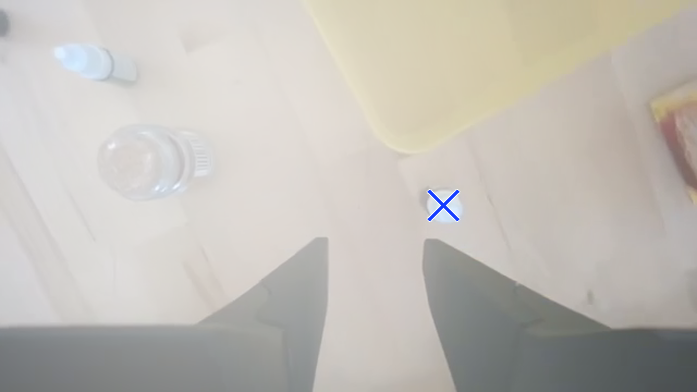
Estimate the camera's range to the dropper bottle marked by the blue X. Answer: 18.2 cm
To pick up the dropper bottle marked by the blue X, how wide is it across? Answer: 1.8 cm
